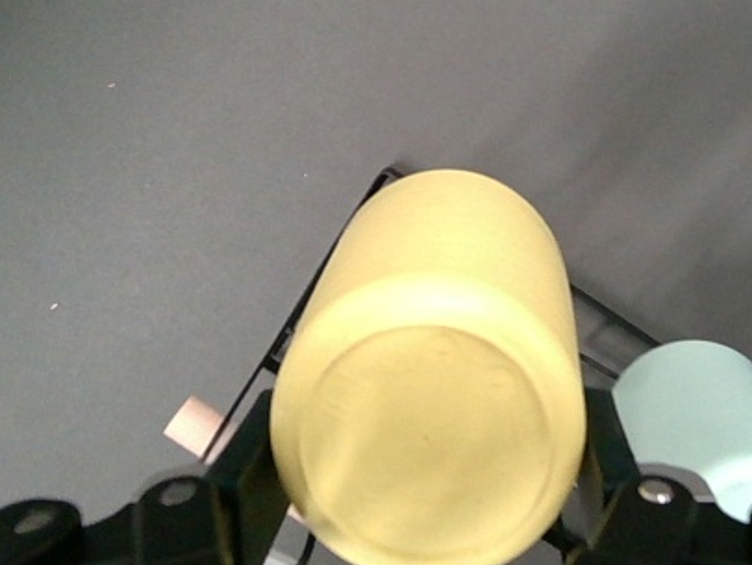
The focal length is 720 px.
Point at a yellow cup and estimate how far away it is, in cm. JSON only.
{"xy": [425, 364], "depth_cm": 13.0}
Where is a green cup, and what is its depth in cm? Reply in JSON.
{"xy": [725, 426], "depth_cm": 25.9}
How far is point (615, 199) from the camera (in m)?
0.380
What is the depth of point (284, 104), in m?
0.373
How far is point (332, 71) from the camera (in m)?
0.369
